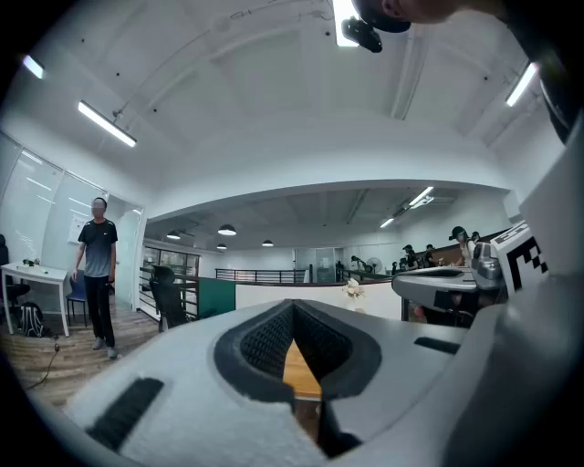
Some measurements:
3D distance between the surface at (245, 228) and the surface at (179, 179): 4.74 metres
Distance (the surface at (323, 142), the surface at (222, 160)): 1.74 metres
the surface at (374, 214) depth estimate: 5.54 metres
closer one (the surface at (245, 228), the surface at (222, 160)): the surface at (222, 160)
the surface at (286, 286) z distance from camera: 1.35 metres
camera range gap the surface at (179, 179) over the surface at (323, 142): 0.63 metres
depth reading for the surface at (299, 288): 1.32 metres
